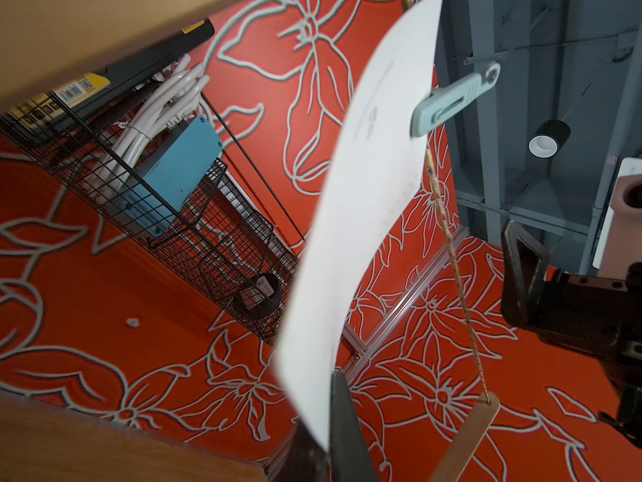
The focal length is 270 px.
Operator: Depth to the surface at (348,339), please. [cm]
Robot: 78.8
Operator: What's the distance to the surface at (134,329) from the camera position? [cm]
Robot: 46.7
Operator: Determine whether the surface at (383,381) is positioned farther from the camera than the surface at (54,348). Return a boolean.
Robot: true
Operator: Quick one: depth of the surface at (360,324)? [cm]
Robot: 83.4
Operator: So how far away from us is the surface at (20,419) in this picture? [cm]
Robot: 36.5
Operator: Please estimate how far the surface at (121,195) lies from the surface at (360,324). [cm]
Robot: 70.6
